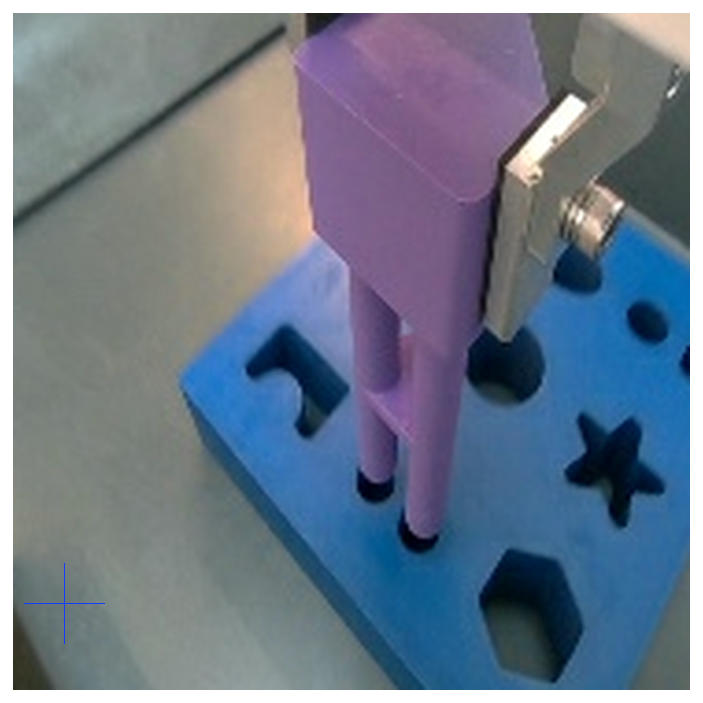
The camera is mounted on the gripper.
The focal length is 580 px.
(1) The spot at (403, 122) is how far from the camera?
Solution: ~118 mm.
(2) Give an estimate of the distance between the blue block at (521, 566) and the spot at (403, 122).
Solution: ~195 mm.
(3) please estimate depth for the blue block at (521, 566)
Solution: ~264 mm.
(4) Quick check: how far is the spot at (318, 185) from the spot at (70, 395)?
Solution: ~282 mm.
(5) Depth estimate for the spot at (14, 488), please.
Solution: ~341 mm.
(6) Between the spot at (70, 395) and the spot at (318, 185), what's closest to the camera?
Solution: The spot at (318, 185).
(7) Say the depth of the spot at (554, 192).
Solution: ~106 mm.
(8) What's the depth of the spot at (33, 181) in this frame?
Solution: ~439 mm.
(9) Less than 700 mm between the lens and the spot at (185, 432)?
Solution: Yes.
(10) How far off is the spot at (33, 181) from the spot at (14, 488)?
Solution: ~187 mm.
